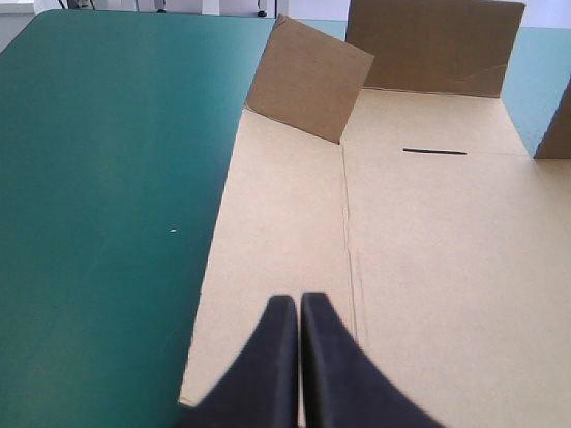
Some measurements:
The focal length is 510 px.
Of point <19, 71> and the sheet at <432, 253>, the one sitting further away is point <19, 71>.
Of point <251, 345> and point <343, 144>, the one sitting further away is point <343, 144>.
Of point <394, 121> and point <549, 291>, the one sitting further away is point <394, 121>.
Of point <522, 251> and point <7, 374>, the one sitting further away is point <522, 251>.
The real-world distance between point <19, 71> and the sheet at <432, 253> is approximately 48.6 cm.
